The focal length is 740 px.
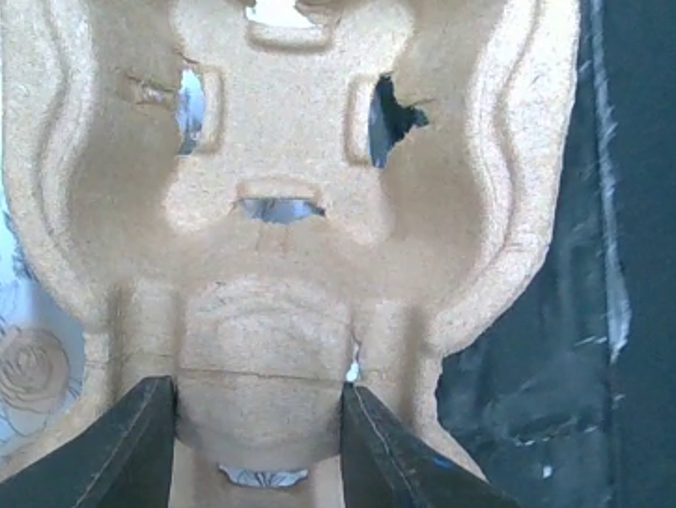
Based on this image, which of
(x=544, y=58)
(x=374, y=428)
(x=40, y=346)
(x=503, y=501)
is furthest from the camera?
(x=40, y=346)

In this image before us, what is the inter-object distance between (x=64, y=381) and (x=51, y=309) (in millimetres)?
24

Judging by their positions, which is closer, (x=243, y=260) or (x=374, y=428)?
(x=374, y=428)

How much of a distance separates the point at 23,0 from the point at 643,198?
0.20m

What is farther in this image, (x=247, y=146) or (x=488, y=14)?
(x=247, y=146)

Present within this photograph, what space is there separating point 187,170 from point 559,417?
0.507ft

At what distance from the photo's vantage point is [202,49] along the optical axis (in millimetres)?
172

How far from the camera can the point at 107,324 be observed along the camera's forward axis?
13.4 cm

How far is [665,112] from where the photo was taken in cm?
25.5

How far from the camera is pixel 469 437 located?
0.811ft

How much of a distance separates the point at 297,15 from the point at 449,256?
70 millimetres

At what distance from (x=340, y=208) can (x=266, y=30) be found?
0.04 metres

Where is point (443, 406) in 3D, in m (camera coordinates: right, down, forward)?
(0.035, 0.051, 0.246)

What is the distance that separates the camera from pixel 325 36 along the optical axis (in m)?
0.17

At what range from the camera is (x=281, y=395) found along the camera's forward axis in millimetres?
137

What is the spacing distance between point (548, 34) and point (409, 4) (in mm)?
38

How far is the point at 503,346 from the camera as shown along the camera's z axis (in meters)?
0.25

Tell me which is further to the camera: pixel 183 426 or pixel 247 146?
pixel 247 146

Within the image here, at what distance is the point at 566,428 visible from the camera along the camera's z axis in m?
0.25

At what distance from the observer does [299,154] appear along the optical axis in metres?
0.18

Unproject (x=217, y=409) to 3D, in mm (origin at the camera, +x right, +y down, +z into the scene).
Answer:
(-23, 30, 138)

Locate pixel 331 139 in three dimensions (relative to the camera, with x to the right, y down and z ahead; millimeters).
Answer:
(-2, -27, 178)

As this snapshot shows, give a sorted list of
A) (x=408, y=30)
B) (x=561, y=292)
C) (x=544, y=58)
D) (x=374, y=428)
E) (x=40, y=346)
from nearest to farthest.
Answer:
(x=374, y=428), (x=544, y=58), (x=408, y=30), (x=40, y=346), (x=561, y=292)
